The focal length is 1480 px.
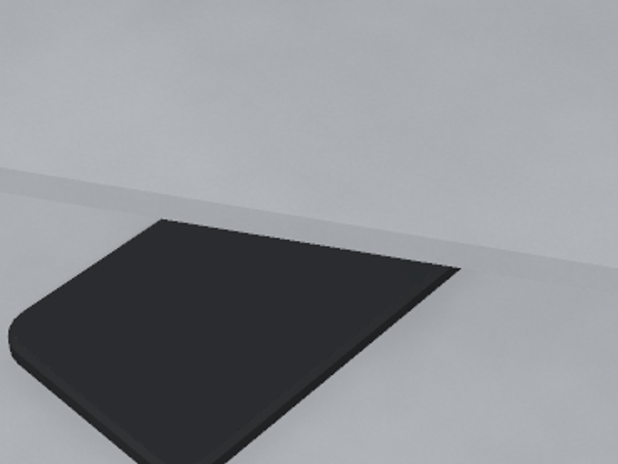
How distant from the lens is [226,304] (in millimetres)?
432

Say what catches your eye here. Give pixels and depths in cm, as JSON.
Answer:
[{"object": "phone", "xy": [208, 337], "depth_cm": 42.3}]

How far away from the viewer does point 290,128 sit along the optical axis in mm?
292

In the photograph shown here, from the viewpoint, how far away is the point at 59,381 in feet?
1.343

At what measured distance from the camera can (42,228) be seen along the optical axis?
46.2 centimetres

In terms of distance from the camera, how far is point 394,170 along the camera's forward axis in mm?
285

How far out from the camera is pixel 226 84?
301 mm

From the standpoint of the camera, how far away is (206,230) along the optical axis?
0.453m
